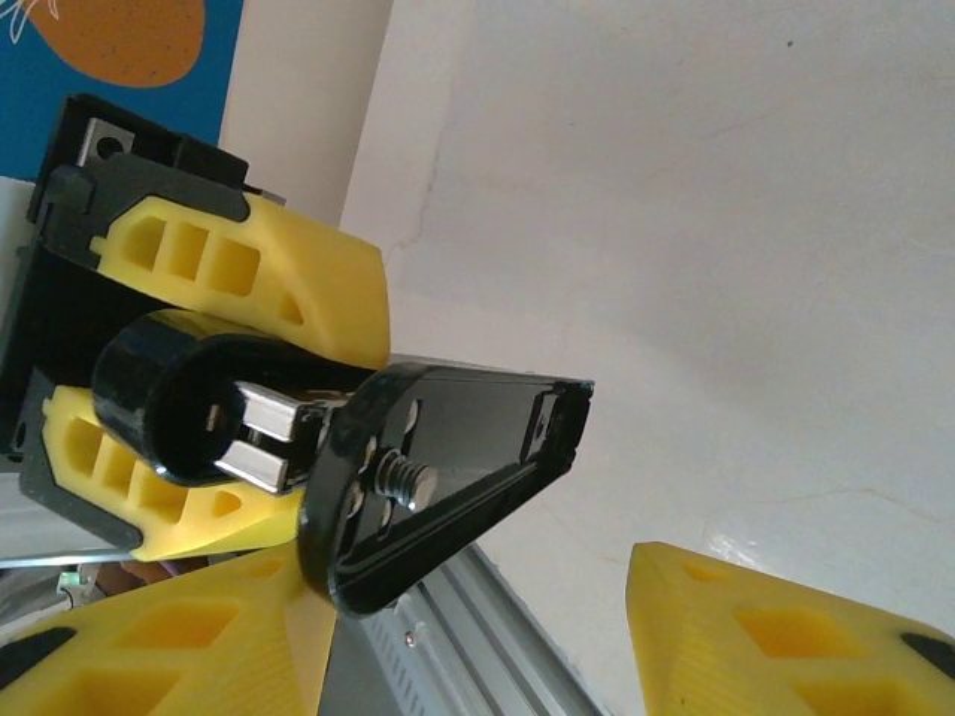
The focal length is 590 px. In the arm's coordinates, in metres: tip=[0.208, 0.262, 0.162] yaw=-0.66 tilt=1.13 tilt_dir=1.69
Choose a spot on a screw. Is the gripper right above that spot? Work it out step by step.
Screw: at (423, 485)
Going straight down, the gripper lands at: (483, 567)
Offset right in the image: about 0.008 m (measured in the arm's xy plane; from this camera angle, the point appears left of the landing spot)
Offset up in the image: about 0.013 m
Image right, in the arm's axes = (cos(yaw), sin(yaw)) = (cos(-0.66), sin(-0.66)) = (0.790, -0.613)
Image up, in the arm's axes = (-sin(yaw), cos(yaw)) = (0.613, 0.790)
Move = offset right * image right + offset up * image up = 0.008 * (0.790, -0.613) + 0.013 * (0.613, 0.790) = (0.014, 0.005) m
Target = tip + move = (0.208, 0.262) + (0.014, 0.005) = (0.222, 0.267) m
Length of the move = sqrt(0.014^2 + 0.005^2) = 0.015 m
Lined up (within 0.02 m)? 0.015 < 0.02, so yes
